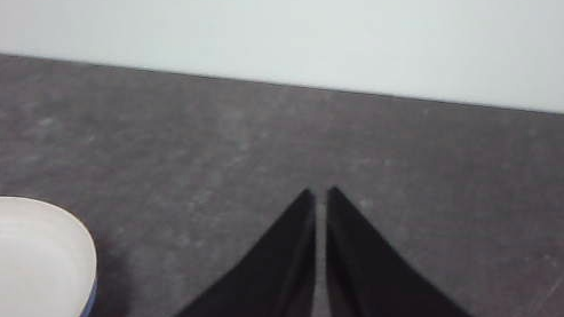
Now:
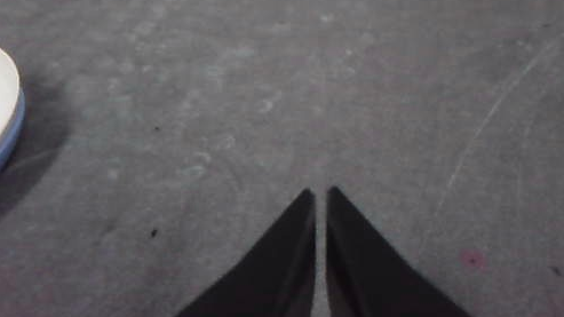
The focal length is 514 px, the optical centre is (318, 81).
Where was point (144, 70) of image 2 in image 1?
[198, 245]
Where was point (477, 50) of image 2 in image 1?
[505, 261]
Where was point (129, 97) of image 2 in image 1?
[184, 277]
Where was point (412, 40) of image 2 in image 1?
[444, 240]
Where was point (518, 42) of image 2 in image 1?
[545, 256]
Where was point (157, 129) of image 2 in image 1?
out of view
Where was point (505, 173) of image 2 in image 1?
out of view
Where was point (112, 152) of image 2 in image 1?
out of view
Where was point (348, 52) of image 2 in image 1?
hidden
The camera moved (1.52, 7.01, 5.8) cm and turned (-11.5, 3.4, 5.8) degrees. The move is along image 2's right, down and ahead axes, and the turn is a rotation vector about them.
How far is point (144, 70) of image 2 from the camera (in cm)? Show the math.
Same point in image 1: (198, 245)
Lens distortion: small
With the camera's turn undone = (198, 245) rotated by (11.5, -3.4, -5.8) degrees = (183, 151)
Shift in y = 151 - 70 = 81 px
Pixels from centre = 151 - 81 = 70 px
Depth = (focal length × move down - pixels from centre × move ahead) / shift = (514 × 7.01 - 70 × 5.8) / 81 = (3603.14 - 406) / 81 = 3197.14 / 81 = 39.5 cm
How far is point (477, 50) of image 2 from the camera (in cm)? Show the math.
Same point in image 1: (505, 261)
Lens distortion: small
With the camera's turn undone = (505, 261) rotated by (11.5, -3.4, -5.8) degrees = (475, 132)
Shift in y = 132 - 50 = 82 px
Pixels from centre = 132 - 81 = 51 px
Depth = (focal length × move down - pixels from centre × move ahead) / shift = (514 × 7.01 - 51 × 5.8) / 82 = (3603.14 - 295.8) / 82 = 3307.34 / 82 = 40.3 cm
